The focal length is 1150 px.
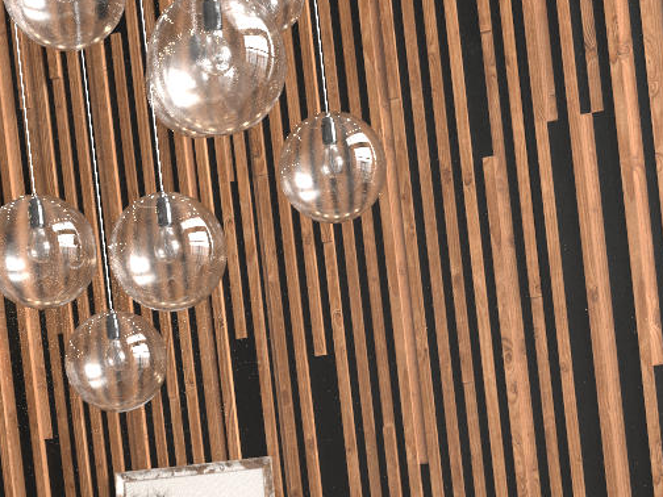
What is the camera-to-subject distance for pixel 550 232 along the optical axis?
179 inches

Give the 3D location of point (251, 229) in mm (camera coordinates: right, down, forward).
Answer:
(-332, -74, 4894)

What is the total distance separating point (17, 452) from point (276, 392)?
1.27 m

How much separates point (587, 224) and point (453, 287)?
1.83 ft

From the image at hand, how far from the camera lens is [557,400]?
4471 mm

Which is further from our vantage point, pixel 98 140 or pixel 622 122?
pixel 98 140

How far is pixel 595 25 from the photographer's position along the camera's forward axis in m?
4.63

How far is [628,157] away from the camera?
449 cm

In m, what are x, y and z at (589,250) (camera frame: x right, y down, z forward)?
(0.98, 0.02, 4.48)

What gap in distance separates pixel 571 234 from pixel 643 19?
820 millimetres

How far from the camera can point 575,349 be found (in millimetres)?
4480

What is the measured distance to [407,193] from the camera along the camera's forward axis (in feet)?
15.5

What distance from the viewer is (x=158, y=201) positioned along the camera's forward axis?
2.31 metres

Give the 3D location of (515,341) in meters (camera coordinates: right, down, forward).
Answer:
(0.72, 0.36, 4.54)

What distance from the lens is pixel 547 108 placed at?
464 centimetres

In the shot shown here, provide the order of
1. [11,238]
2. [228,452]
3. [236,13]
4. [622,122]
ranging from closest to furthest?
[236,13] < [11,238] < [622,122] < [228,452]

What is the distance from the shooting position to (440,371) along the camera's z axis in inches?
182

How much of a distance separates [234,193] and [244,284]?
382 millimetres

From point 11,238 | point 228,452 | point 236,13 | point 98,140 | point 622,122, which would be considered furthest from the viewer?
point 98,140

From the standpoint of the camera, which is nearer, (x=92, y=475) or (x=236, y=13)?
(x=236, y=13)

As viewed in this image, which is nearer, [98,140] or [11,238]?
[11,238]

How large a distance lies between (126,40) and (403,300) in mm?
1675

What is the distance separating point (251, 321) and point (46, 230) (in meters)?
2.54
